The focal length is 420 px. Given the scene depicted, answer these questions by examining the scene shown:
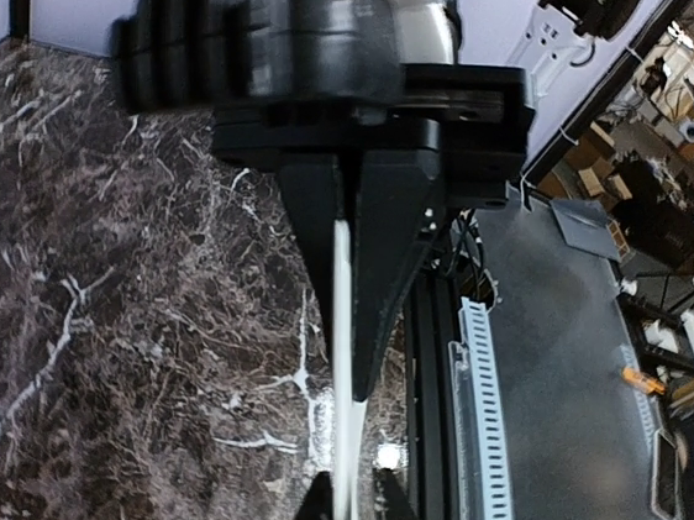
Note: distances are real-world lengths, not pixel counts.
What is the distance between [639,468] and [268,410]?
1.821 feet

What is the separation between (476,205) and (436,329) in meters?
0.350

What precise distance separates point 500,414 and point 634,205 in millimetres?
3300

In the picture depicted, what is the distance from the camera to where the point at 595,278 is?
2.398 feet

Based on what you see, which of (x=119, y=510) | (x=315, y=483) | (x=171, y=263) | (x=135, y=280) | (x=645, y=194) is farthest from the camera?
(x=645, y=194)

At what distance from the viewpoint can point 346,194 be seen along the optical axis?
4.88 inches

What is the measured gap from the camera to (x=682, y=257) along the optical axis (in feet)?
9.855

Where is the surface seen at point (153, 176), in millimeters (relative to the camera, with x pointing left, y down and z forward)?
(223, -97, 449)

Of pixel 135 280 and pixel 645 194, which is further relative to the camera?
pixel 645 194

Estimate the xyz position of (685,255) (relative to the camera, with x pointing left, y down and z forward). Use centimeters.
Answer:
(-305.4, -4.7, 297.5)

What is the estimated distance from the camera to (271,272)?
43.8 cm

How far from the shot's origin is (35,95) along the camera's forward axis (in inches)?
17.37

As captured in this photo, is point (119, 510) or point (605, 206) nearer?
point (119, 510)

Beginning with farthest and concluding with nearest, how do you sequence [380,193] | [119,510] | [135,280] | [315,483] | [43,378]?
[135,280], [43,378], [119,510], [380,193], [315,483]

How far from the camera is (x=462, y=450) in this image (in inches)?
15.53

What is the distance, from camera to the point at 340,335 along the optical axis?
0.121 meters

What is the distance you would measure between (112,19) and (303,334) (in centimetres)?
60.1

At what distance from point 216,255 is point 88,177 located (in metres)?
0.179

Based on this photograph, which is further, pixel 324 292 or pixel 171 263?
pixel 171 263

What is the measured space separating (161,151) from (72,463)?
36.7 cm

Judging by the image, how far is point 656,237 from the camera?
2.908 m

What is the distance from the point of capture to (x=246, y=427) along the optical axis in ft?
1.081

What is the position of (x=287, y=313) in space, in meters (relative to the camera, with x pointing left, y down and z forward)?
(0.060, 0.053, 0.417)
